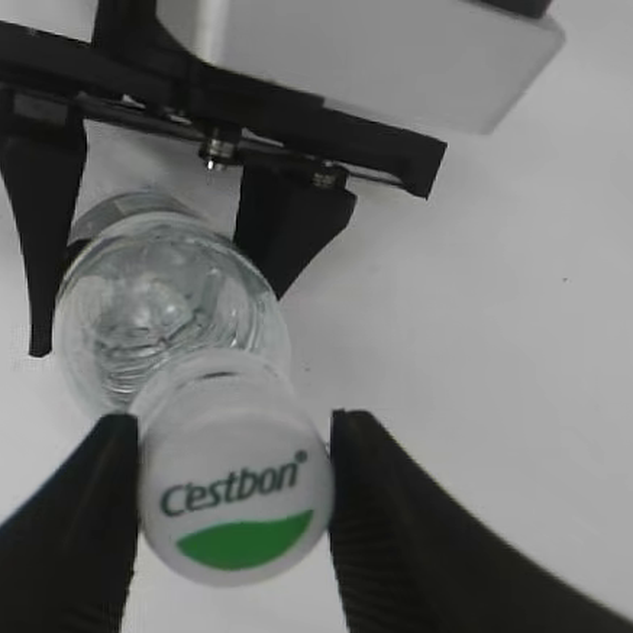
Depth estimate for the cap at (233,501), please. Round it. 10 centimeters
